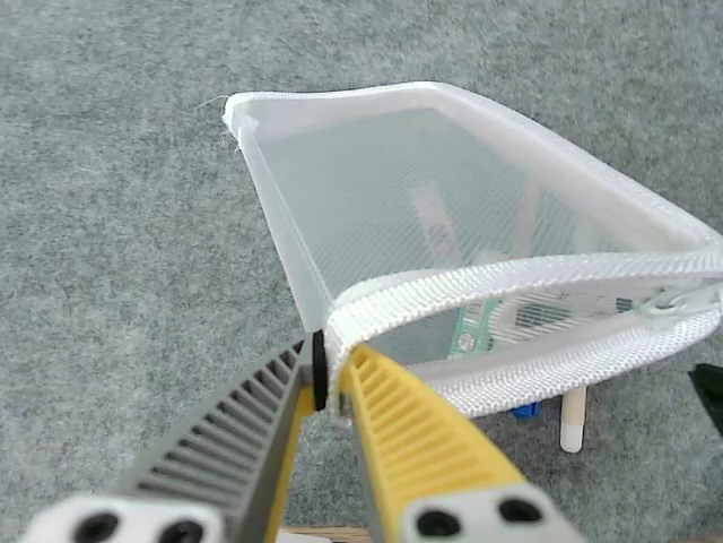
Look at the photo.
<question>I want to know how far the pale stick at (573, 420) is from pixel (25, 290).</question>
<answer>Around 11.8 inches.</answer>
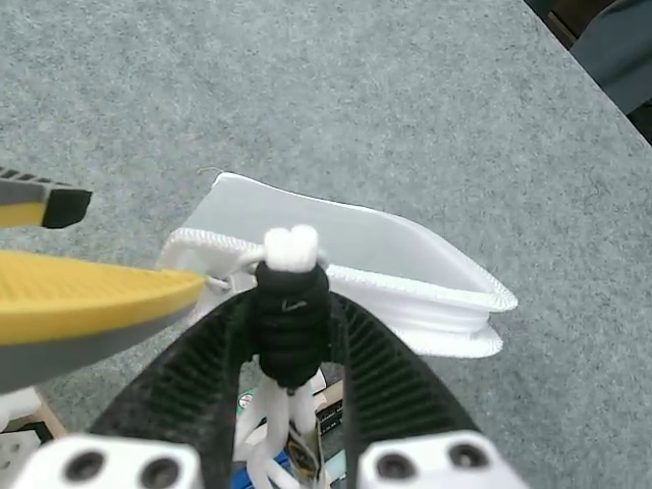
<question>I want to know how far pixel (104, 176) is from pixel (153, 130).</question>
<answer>Around 1.9 inches.</answer>
